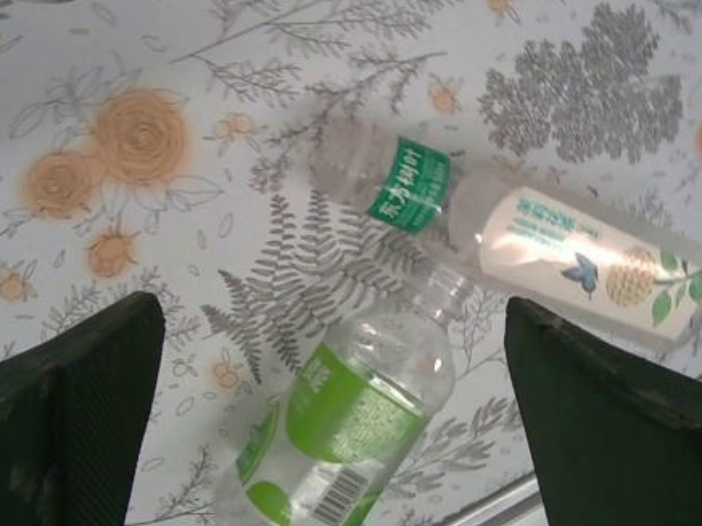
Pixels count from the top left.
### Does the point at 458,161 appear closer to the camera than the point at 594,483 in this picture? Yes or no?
no

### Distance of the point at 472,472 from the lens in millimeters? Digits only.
365

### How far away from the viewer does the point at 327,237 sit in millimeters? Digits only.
321

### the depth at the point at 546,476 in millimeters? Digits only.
125

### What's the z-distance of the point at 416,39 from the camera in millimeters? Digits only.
319

